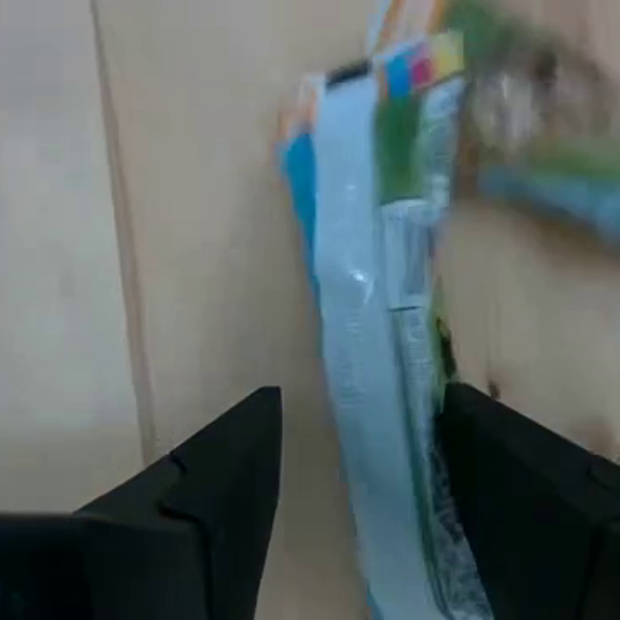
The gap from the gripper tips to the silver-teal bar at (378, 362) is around 1.6 centimetres.
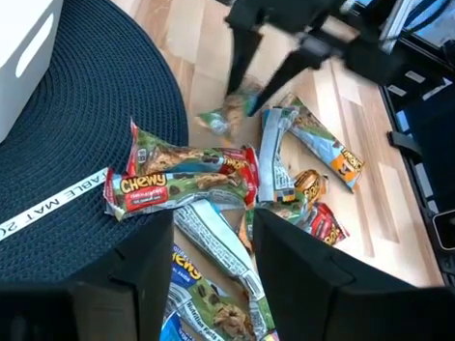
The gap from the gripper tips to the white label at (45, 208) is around 14.7 centimetres.
